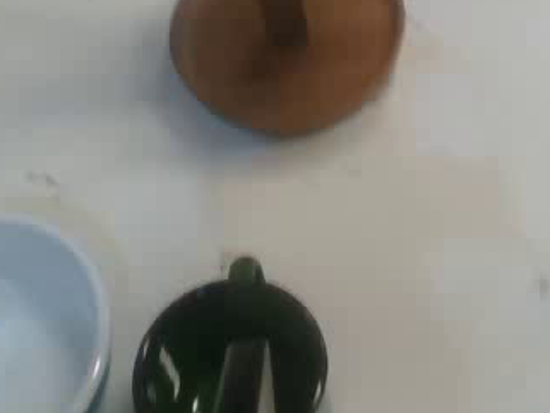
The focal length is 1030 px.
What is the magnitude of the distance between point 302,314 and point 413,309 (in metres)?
0.080

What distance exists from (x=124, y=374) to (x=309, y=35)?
0.235 m

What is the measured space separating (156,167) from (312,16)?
137mm

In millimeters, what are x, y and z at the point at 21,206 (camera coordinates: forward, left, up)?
(630, 152, 0)

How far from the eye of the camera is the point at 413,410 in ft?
1.769

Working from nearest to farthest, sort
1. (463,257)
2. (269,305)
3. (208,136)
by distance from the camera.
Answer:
(269,305), (463,257), (208,136)

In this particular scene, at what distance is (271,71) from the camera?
2.080 feet

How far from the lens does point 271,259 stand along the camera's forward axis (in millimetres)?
590

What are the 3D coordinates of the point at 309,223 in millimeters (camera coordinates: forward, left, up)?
(598, -20, -10)

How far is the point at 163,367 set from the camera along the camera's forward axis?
20.08 inches

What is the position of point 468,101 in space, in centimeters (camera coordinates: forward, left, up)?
(62.3, -11.7, 6.3)

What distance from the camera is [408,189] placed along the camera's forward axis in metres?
0.600

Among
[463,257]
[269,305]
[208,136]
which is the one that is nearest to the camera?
[269,305]

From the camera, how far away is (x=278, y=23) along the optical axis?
0.621 meters

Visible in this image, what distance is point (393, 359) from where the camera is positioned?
0.553 m

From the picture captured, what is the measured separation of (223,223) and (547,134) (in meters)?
0.197

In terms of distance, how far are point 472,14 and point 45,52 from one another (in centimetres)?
27.8

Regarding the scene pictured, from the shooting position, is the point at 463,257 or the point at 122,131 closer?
the point at 463,257

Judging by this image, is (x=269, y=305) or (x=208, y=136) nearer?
(x=269, y=305)

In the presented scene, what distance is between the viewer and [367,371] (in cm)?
55.2

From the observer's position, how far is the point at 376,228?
23.23 inches
